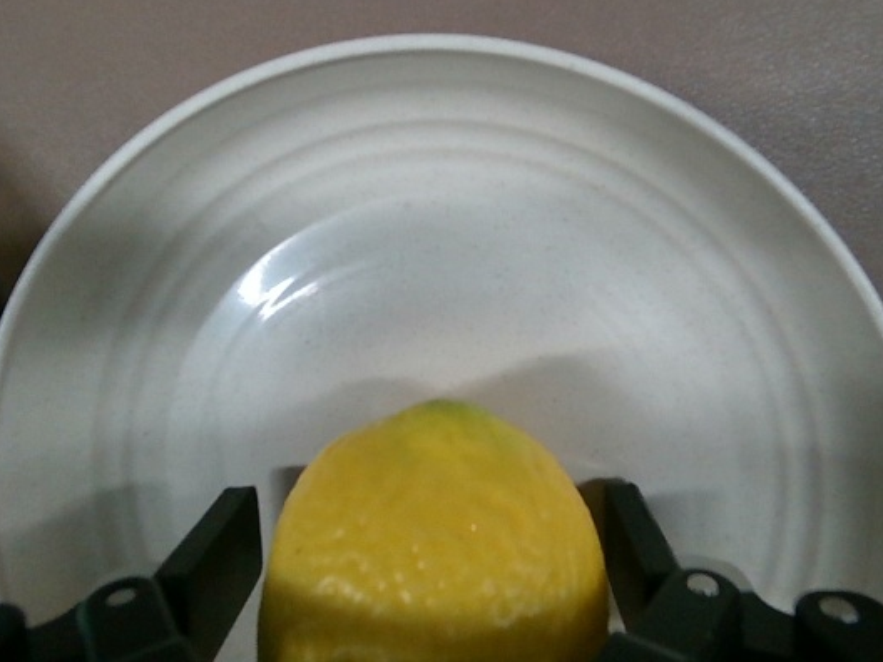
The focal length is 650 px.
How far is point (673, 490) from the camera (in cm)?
14.3
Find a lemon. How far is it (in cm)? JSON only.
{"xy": [435, 537], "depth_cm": 9.5}
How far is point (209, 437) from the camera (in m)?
0.152
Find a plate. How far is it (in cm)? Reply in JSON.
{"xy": [373, 226], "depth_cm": 14.3}
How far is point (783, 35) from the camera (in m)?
0.138
